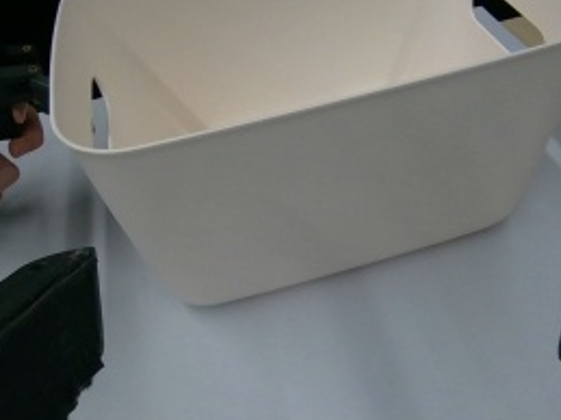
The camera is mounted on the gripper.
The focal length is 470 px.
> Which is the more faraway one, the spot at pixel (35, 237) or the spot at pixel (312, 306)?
the spot at pixel (35, 237)
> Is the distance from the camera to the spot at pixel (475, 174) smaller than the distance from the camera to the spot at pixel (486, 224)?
yes
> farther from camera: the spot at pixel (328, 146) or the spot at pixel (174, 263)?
the spot at pixel (174, 263)
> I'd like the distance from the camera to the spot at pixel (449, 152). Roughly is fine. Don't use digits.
two hundred thirty-eight millimetres
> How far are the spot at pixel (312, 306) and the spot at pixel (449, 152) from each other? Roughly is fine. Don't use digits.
one hundred twenty-four millimetres
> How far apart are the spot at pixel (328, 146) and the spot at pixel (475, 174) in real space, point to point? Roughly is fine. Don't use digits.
ninety-nine millimetres
